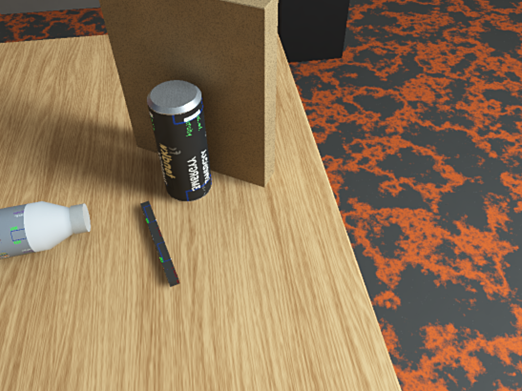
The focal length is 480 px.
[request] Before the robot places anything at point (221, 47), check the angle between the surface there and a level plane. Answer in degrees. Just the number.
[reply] 90
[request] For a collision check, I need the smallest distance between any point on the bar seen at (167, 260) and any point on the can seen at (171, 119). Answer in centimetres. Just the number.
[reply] 2.4
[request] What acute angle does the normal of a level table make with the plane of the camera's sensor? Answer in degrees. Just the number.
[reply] 48
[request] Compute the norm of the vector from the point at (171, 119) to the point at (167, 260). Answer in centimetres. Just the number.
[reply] 14.1
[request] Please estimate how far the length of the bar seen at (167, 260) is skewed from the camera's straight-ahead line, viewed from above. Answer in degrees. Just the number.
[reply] 24
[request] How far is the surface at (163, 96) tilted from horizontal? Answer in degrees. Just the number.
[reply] 0
